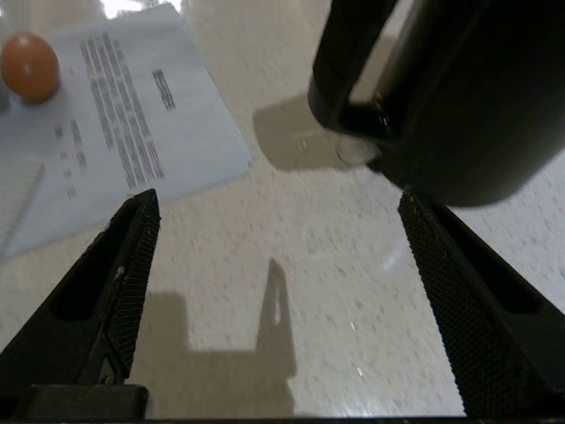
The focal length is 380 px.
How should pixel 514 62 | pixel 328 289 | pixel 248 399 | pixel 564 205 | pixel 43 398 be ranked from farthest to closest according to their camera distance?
pixel 564 205 → pixel 328 289 → pixel 248 399 → pixel 514 62 → pixel 43 398

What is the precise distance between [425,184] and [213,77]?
0.20 m

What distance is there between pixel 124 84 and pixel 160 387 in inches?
9.84

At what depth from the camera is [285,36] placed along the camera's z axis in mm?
358

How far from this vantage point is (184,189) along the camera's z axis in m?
0.28

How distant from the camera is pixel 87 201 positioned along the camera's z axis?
0.28m

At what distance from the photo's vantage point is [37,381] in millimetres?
61

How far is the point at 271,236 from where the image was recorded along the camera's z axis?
0.899 feet

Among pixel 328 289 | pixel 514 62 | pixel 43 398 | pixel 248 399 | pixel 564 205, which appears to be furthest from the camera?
pixel 564 205

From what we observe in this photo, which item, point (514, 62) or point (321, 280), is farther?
point (321, 280)

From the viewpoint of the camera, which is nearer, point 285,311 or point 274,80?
point 285,311

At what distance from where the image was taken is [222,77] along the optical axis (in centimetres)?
33.3

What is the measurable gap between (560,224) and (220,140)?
0.849 feet

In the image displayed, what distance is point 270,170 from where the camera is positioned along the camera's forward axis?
0.973ft

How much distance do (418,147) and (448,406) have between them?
0.16m

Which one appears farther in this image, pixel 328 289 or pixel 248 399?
pixel 328 289

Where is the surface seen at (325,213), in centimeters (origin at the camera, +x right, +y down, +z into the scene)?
(3.1, 0.1, 28.4)

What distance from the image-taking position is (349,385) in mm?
236

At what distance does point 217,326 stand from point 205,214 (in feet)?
0.27

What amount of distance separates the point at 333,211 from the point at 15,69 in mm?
272

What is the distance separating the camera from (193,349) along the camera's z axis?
23.8cm

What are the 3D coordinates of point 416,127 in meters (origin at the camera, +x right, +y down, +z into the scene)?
(0.082, -0.052, 0.245)

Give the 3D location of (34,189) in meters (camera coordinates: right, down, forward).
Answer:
(-0.193, -0.018, 0.276)
